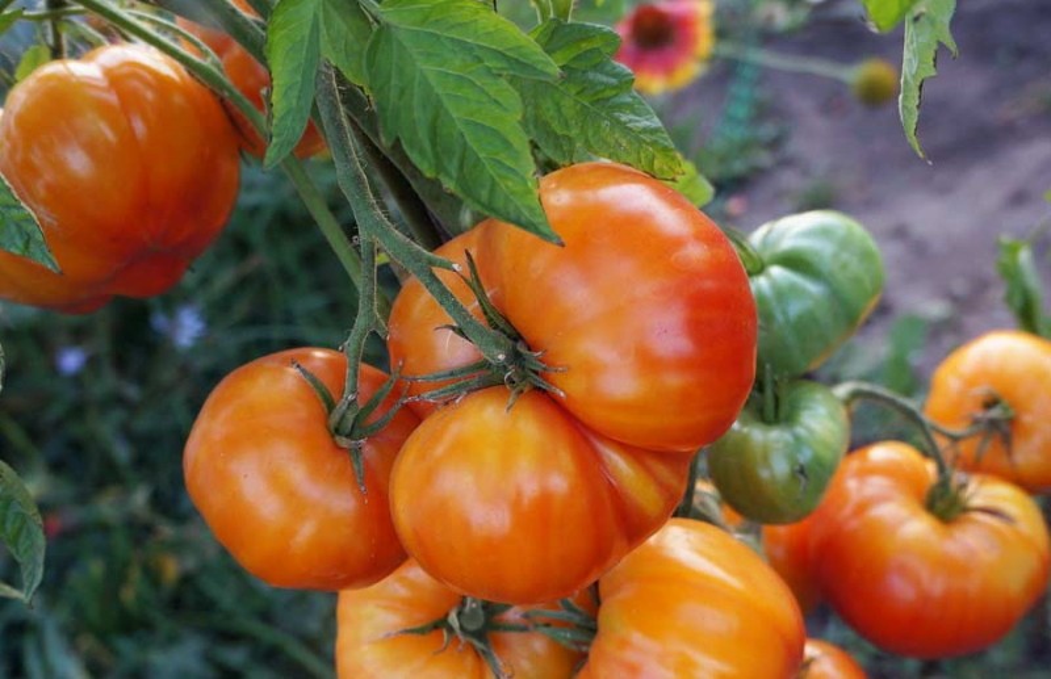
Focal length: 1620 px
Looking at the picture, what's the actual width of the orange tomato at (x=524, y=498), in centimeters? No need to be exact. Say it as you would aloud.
Seven centimetres.
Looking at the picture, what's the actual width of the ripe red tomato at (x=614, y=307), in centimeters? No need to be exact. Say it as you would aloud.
Eight centimetres.
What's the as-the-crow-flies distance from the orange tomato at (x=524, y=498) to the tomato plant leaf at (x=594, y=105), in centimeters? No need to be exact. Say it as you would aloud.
Eleven centimetres.
